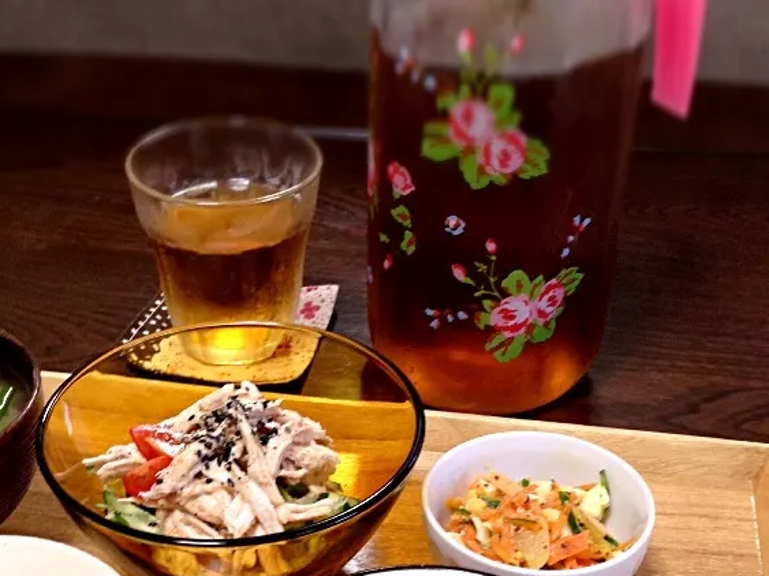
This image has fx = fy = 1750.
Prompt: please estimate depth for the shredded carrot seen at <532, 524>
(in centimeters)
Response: 61.6cm

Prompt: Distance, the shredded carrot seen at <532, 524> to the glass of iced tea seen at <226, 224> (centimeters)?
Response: 21.6cm

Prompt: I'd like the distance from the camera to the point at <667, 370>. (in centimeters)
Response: 76.1cm

